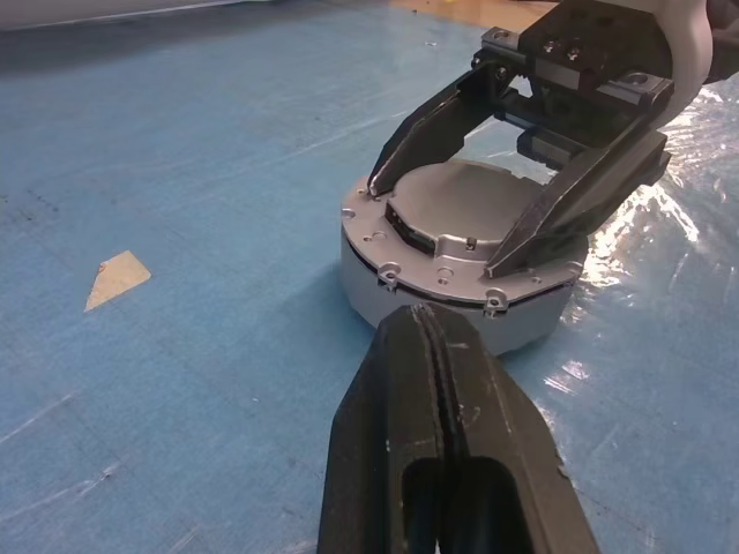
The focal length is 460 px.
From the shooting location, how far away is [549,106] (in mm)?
177

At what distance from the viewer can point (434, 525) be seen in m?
0.06

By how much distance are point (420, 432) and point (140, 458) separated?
109mm

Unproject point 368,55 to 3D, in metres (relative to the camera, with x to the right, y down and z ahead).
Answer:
(-0.002, -0.226, 0.450)

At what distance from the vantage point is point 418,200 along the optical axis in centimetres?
16.4

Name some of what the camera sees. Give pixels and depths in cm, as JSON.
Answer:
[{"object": "motor housing", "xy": [534, 322], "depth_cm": 15.4}]

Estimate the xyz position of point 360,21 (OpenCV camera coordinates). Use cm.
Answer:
(-1.2, -32.5, 56.1)

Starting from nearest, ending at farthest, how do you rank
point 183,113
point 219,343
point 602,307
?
point 219,343, point 602,307, point 183,113

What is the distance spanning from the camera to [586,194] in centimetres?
14.2

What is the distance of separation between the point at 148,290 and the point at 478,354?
0.16m

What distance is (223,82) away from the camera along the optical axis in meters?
0.37

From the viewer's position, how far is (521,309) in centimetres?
14.4

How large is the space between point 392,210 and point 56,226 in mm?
168

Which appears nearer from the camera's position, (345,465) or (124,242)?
(345,465)

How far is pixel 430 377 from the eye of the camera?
7.1cm

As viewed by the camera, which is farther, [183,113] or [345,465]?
[183,113]

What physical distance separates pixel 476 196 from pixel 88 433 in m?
0.15

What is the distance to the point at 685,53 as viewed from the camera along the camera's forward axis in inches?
5.95
